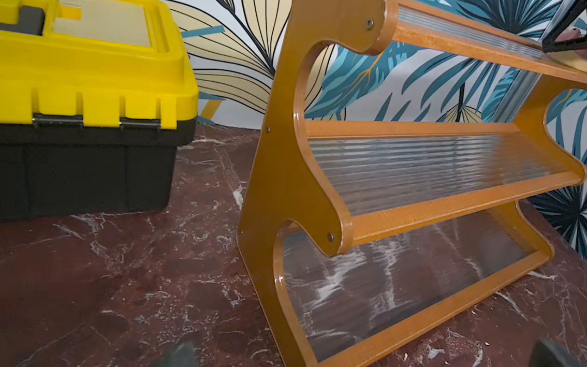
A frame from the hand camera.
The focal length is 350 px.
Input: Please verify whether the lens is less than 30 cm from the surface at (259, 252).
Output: No.
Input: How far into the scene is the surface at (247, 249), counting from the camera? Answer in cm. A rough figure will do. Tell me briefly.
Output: From where the picture was taken, the surface at (247, 249) is about 41 cm away.
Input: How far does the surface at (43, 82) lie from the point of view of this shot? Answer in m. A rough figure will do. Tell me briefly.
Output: In camera coordinates, the surface at (43, 82) has a depth of 0.30 m.
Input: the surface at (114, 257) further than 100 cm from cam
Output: No.
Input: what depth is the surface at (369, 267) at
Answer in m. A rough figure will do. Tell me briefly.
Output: Looking through the camera, the surface at (369, 267) is about 0.46 m away.
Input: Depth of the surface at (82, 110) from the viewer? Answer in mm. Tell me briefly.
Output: Seen from the camera, the surface at (82, 110) lies at a depth of 316 mm.
